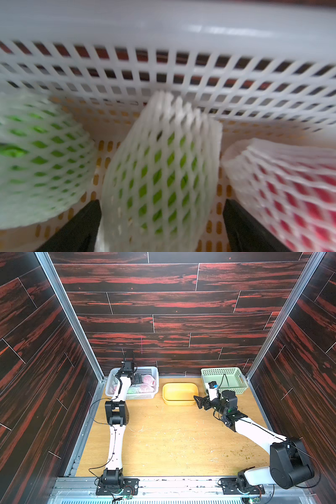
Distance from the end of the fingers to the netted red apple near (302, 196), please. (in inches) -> 3.3
